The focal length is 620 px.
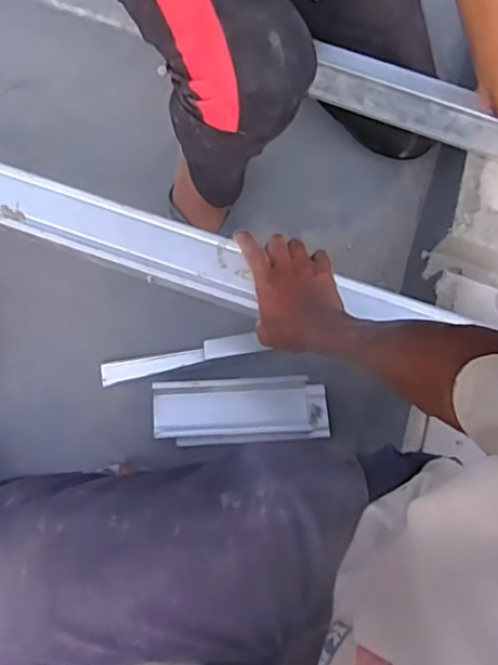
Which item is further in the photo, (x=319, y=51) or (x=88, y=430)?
(x=88, y=430)

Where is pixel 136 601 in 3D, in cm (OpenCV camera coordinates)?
(-7.3, 17.1, 41.1)

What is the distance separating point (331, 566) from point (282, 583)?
4.3 centimetres

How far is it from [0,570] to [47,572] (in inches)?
1.08

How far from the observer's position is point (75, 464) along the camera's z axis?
0.93 meters

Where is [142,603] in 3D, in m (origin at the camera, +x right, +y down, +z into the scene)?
(-0.070, 0.173, 0.413)

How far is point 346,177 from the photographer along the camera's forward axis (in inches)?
39.65

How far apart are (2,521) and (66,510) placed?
4.0cm

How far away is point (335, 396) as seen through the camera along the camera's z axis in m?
0.89

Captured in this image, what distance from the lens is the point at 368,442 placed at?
86.5 centimetres

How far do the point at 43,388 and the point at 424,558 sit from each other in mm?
723

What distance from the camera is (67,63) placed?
3.228 feet

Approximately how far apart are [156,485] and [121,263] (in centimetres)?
34.8

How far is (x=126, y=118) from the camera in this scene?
1.02m

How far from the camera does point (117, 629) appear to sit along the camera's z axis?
1.339 ft

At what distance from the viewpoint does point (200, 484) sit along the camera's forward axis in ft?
1.54

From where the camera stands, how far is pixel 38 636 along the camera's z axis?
0.38m

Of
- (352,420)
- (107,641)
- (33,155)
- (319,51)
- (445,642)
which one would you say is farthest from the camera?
(33,155)

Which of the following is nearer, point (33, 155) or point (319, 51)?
point (319, 51)

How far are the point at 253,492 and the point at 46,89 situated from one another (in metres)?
0.82

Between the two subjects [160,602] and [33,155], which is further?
[33,155]

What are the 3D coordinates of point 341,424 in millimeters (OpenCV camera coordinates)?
(126, 122, 875)

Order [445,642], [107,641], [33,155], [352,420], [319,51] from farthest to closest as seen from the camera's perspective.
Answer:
[33,155]
[352,420]
[319,51]
[107,641]
[445,642]
